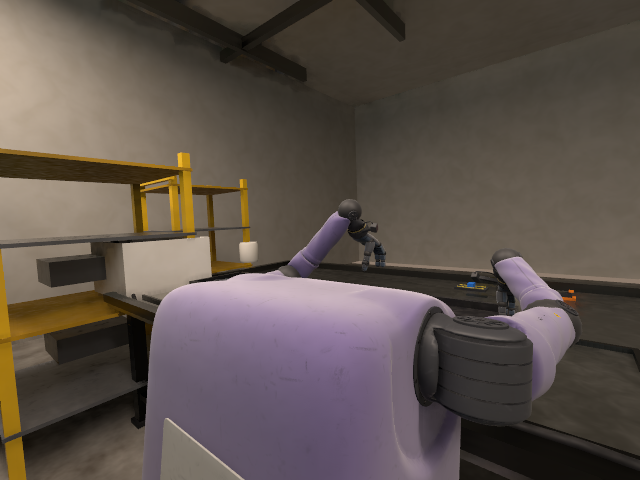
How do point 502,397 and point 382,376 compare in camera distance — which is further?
point 502,397

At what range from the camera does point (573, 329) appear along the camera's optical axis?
1.716 feet

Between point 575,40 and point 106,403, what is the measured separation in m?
9.022

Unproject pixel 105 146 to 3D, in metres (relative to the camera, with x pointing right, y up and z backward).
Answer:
(-2.992, 1.304, -4.354)

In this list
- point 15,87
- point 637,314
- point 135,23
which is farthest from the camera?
point 135,23

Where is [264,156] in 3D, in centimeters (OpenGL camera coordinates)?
(-116.8, 175.7, -656.8)

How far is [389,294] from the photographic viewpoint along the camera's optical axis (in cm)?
41.7

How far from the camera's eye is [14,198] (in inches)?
143.95

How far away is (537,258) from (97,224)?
8.064 meters

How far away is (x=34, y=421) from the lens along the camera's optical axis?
169.0cm

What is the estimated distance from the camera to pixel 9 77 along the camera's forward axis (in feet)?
11.847

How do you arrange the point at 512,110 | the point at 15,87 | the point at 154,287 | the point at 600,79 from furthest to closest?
the point at 512,110
the point at 600,79
the point at 15,87
the point at 154,287

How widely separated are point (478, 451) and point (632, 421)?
372mm

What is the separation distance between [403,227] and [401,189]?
1.031 meters

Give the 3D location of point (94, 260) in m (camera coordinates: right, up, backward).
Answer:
(-1.541, -0.140, -2.133)

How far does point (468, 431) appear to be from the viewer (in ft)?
2.074

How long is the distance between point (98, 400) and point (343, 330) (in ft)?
7.376

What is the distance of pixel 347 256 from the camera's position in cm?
900.5

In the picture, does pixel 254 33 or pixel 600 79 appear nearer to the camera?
pixel 254 33

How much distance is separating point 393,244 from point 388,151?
2575 mm

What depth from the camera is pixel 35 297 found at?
12.500 feet

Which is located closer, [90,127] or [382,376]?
[382,376]

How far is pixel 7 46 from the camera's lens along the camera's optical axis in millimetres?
3595
